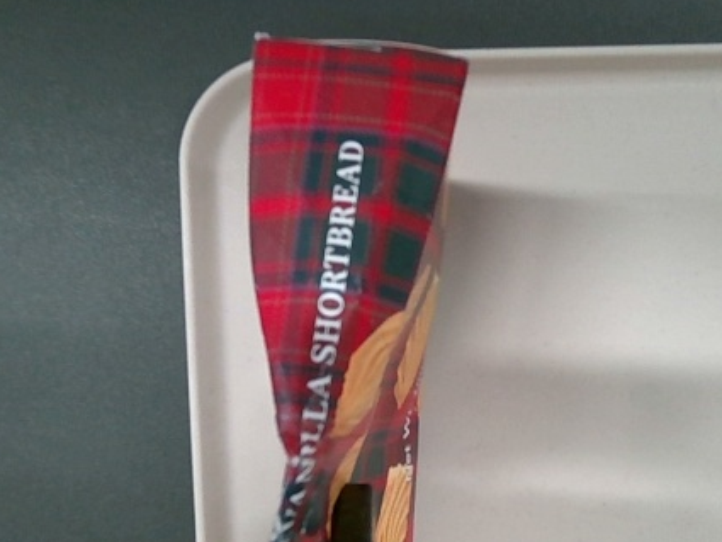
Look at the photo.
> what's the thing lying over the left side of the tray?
It's a red tartan packet of vanilla shortbread.
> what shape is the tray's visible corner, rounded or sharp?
Rounded
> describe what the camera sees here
A red plaid vanilla shortbread packet sits at the left side of an off-white tray on a dark grey-green surface, with a dark gripper tip at the bottom edge.
> Between pixel (196, 204) and the box located at (355, 277), what's the distance? [centimeters] A rough figure will do. Just the number.
12
> Which is the closer of the two, pixel (80, 519) or pixel (406, 320)?
pixel (406, 320)
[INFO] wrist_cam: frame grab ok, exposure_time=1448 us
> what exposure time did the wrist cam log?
The logged exposure time was 1448 us.
